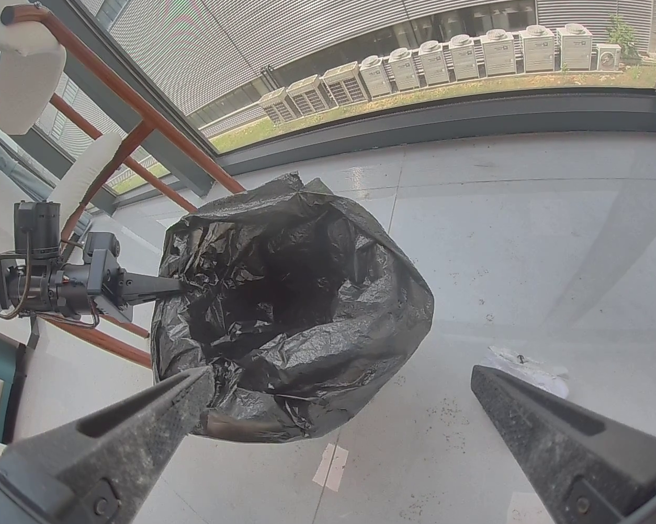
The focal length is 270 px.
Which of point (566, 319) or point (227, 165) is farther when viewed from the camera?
point (227, 165)

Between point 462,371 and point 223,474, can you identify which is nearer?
point 462,371

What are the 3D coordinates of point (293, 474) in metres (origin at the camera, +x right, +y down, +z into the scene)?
(-0.061, 0.359, 0.394)

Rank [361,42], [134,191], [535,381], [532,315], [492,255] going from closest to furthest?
[535,381], [532,315], [492,255], [361,42], [134,191]

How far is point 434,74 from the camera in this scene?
1.628 ft

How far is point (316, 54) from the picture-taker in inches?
21.37

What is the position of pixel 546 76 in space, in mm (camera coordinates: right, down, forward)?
(462, -387, 389)

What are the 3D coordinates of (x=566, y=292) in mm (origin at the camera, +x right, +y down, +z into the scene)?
(353, 52, 319)

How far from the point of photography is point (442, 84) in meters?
0.512

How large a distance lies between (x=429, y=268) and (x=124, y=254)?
144.5cm

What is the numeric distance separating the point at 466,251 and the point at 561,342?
0.687 feet

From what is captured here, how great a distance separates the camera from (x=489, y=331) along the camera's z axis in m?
0.359

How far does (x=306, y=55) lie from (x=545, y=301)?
2.352ft

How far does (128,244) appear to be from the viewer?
1261 millimetres

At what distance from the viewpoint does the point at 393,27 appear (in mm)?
434

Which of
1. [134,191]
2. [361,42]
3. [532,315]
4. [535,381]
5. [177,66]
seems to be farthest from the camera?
[134,191]

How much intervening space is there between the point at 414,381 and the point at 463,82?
61.7 centimetres

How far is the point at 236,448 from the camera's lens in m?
0.463

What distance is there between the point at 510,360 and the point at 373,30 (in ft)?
2.144

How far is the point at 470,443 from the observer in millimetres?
304

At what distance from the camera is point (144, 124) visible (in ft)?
1.354

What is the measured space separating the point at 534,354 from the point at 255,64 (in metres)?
0.876

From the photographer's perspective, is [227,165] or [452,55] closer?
[452,55]
